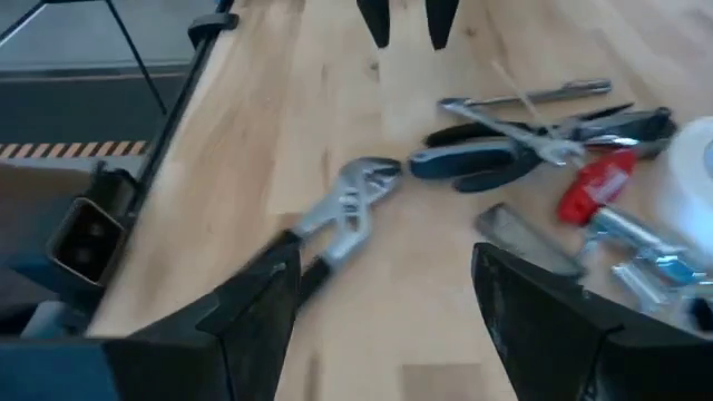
distance gripper fingertips→the white tape roll? Give it in centimetres. Round it. Reply in plain English.
Answer: The white tape roll lies roughly 20 cm from the fingertips.
